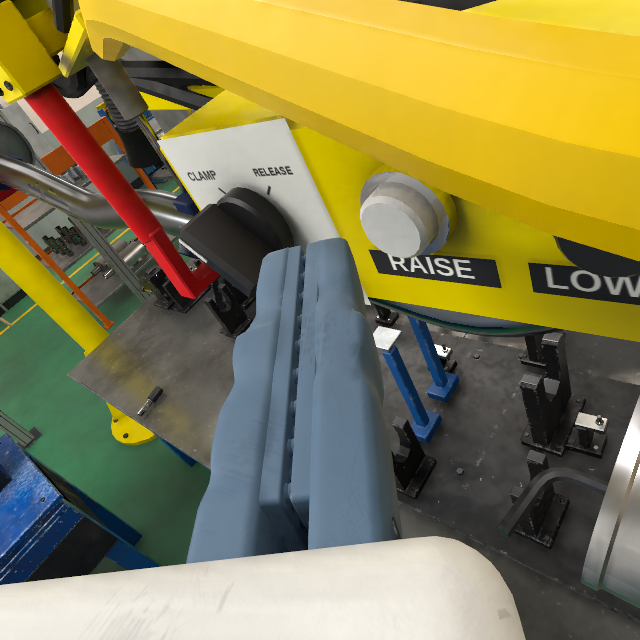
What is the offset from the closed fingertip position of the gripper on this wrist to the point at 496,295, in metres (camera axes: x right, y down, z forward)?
(0.061, 0.004, 0.025)

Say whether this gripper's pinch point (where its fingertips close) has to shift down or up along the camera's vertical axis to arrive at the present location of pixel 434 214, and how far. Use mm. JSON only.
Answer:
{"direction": "up", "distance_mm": 19}

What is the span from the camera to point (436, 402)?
1.145m

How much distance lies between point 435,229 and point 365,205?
2.3 centimetres

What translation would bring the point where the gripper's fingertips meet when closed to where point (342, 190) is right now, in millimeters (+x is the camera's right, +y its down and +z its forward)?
(9, -33, 33)

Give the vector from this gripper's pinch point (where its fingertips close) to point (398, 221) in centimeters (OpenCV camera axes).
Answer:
(2.5, -1.7, 0.8)

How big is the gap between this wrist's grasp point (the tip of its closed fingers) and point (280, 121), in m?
0.061

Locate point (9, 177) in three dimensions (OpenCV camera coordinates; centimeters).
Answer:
(-51.9, -23.8, 80.9)

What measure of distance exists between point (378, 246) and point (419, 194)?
0.075 feet

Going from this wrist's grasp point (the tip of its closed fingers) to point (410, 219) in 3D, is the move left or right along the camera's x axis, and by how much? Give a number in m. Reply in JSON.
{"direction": "right", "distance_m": 0.028}

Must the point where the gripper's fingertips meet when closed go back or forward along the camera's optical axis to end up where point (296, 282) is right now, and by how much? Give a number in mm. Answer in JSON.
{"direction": "back", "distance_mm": 20}

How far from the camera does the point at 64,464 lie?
9.342 feet

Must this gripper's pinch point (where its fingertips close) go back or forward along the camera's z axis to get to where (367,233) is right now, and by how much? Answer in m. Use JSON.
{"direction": "forward", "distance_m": 0.021}

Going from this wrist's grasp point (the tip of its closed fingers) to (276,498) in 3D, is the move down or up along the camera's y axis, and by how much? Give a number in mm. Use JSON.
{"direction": "down", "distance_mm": 39}

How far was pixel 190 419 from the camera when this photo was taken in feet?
4.876

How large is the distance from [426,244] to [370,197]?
0.073ft

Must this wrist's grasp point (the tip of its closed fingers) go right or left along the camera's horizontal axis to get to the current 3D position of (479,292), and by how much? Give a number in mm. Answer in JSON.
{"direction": "right", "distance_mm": 56}

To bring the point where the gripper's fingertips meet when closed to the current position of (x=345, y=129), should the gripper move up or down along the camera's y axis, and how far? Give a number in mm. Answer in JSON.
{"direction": "up", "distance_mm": 24}

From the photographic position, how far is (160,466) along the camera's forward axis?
2.503 meters

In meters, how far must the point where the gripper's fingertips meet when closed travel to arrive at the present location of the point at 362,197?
0.039
